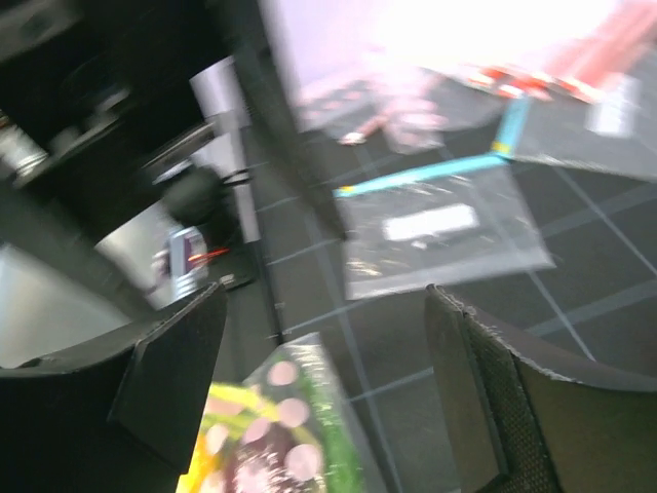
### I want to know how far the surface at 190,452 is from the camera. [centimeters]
11.2cm.

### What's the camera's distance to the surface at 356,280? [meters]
Roughly 0.498m from the viewpoint.

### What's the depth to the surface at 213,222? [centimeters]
Roughly 54.0cm.

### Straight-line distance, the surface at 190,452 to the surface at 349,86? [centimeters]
About 70.2cm.

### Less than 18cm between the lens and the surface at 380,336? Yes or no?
No.

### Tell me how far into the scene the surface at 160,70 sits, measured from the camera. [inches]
Close to 6.0in.

